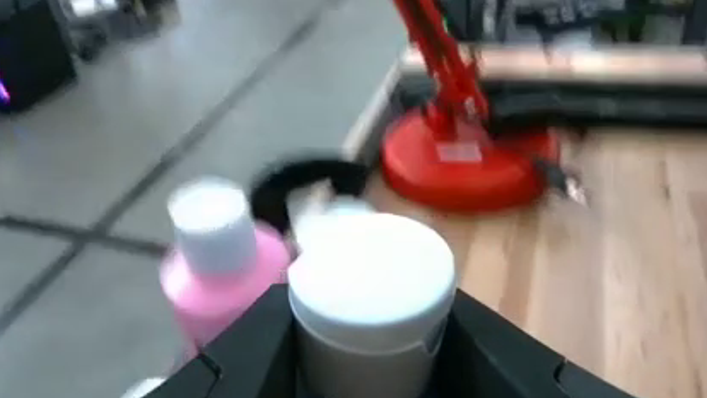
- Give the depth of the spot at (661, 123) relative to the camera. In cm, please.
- Looks like 51.3 cm.
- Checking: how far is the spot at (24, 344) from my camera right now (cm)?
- Depth: 153.6 cm.
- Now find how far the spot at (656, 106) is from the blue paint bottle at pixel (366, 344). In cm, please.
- Around 52.1 cm.
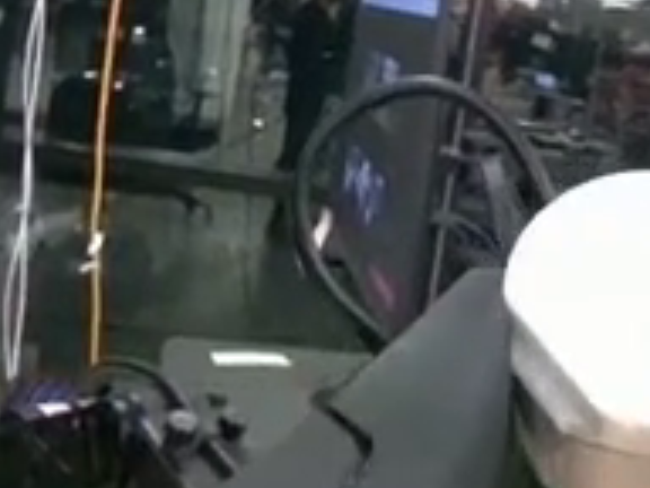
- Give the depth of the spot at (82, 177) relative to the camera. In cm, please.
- Looks like 381.6 cm.
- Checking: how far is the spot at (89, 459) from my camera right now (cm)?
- Depth: 51.4 cm.
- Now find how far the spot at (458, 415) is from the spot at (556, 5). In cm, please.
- Around 355.9 cm.
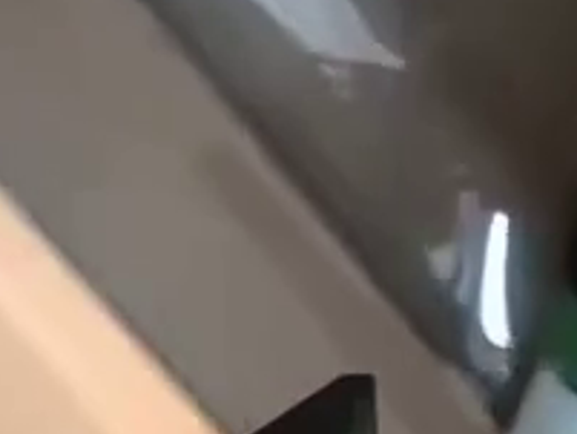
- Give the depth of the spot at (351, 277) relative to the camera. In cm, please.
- Looks like 16.2 cm.
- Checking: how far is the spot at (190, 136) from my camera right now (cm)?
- Depth: 16.3 cm.
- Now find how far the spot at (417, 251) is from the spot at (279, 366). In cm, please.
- Around 3.3 cm.
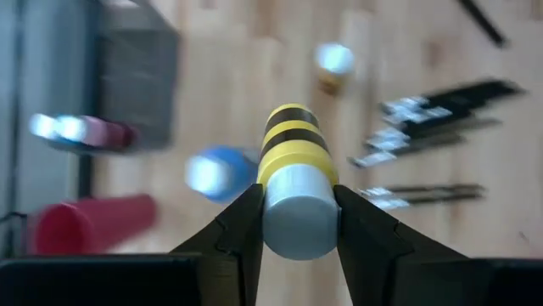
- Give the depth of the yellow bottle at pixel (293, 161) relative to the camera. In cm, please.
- Looks like 10.2 cm.
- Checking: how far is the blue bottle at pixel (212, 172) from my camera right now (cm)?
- Depth: 21.0 cm.
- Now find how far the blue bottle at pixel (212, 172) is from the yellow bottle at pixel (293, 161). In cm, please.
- Around 12.1 cm.
